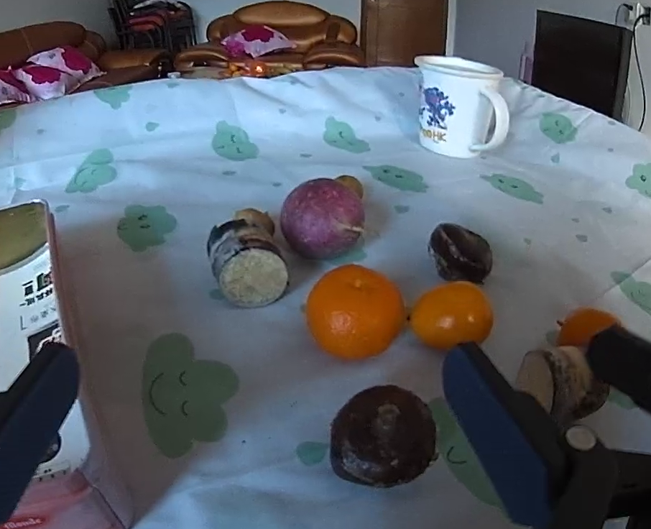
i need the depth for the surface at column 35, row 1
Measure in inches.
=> The surface at column 35, row 1 is at a depth of 97.1 inches.
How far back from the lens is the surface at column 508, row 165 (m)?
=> Measured from the camera, the surface at column 508, row 165 is 0.437 meters away.
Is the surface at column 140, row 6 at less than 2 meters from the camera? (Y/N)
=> N
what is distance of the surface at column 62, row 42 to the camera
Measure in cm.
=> The camera sees the surface at column 62, row 42 at a depth of 259.0 centimeters.
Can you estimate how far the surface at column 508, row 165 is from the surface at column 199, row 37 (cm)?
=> The straight-line distance between the surface at column 199, row 37 and the surface at column 508, row 165 is 435.2 centimeters.
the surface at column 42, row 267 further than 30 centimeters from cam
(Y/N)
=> N
